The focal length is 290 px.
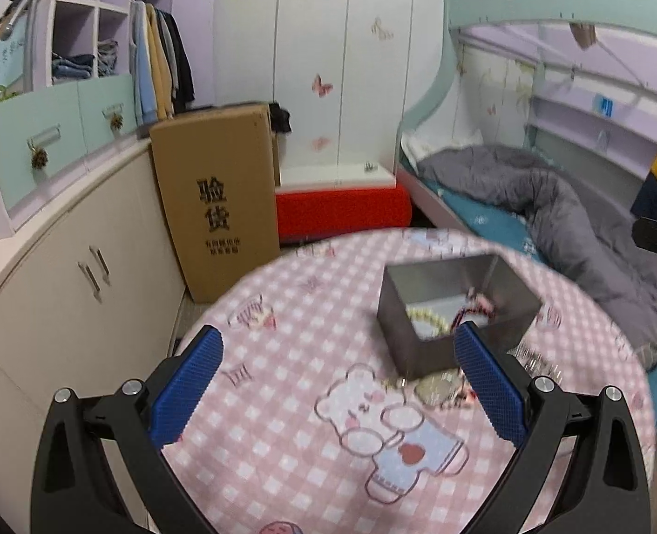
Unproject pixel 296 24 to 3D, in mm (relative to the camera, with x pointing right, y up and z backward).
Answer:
(-193, 1305, -1149)

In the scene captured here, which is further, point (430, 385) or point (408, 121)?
point (408, 121)

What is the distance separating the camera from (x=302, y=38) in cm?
120.6

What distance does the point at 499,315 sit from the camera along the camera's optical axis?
0.288 metres

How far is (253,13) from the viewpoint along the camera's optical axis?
3.477 ft

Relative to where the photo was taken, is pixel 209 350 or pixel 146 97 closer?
pixel 209 350

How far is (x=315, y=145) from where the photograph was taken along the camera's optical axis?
5.302 ft

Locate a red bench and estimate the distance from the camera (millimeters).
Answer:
(341, 208), 1498 millimeters

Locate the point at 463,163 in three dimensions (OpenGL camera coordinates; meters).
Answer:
(0.739, 0.557, -1.374)

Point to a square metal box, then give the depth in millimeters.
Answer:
[434, 348], 214 millimeters

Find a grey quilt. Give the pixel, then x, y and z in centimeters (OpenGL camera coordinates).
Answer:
[569, 227], at (80.4, 11.3, -70.4)

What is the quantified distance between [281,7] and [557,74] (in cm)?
195.3

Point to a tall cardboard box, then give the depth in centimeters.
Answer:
(221,199), 100.2 centimeters

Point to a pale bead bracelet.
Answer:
(423, 317)

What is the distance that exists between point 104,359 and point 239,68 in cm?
150.6

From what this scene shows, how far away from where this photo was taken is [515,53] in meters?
1.267

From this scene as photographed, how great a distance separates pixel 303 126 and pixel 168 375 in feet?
5.542

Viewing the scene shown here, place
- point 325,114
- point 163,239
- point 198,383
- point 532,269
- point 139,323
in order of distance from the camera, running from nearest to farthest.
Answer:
point 198,383 < point 532,269 < point 139,323 < point 163,239 < point 325,114

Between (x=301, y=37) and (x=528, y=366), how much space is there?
1705 millimetres

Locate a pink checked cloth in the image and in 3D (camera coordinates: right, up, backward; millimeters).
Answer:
(291, 423), at (-31, -129, -210)

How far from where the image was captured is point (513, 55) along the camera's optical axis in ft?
4.245

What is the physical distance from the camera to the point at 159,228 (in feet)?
3.187

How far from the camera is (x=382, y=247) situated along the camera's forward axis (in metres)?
0.408
